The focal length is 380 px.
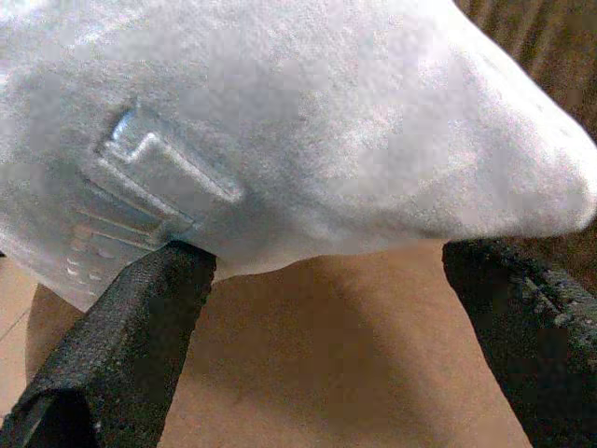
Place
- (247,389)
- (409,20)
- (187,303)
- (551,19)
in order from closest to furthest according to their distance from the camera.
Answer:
(409,20)
(187,303)
(247,389)
(551,19)

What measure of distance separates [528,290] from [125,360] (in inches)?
2.93

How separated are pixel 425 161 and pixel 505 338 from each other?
0.041 metres

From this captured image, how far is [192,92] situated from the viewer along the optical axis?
2.72 inches

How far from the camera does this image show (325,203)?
0.075 metres

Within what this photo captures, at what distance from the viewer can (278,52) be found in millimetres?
63

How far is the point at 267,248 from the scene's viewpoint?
0.326 ft

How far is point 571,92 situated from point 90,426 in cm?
52.8

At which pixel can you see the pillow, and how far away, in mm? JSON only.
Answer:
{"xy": [308, 122], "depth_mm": 70}

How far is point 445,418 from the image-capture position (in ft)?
1.154

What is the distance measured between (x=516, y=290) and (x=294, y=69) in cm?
6.1

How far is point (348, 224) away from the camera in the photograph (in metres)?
0.079

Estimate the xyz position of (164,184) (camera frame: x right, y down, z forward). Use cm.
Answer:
(-2.8, -0.7, 7.9)

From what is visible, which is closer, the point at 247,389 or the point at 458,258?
the point at 458,258

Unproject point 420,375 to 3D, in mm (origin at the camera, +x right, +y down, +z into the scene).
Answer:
(123, 156, 377)

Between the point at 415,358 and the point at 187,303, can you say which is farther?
the point at 415,358

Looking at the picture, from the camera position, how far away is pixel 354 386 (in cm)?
36.1

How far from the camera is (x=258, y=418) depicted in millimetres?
338
